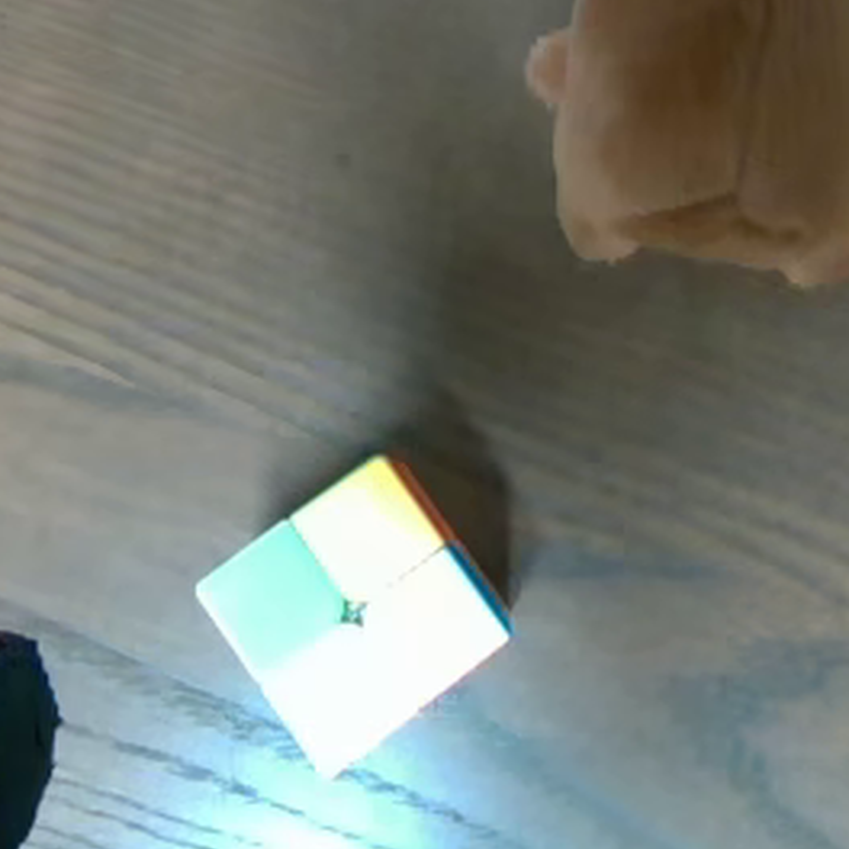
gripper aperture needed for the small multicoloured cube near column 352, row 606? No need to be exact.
roughly 5 cm

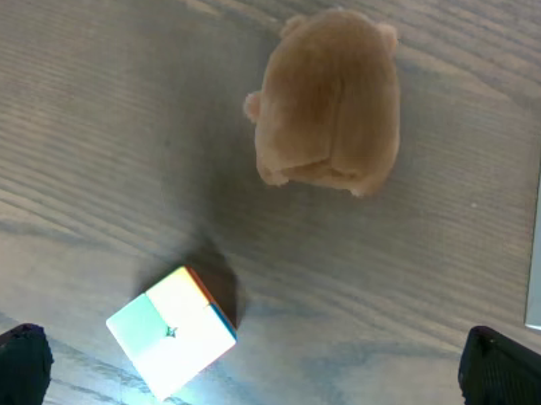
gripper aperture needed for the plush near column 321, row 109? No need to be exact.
roughly 10 cm

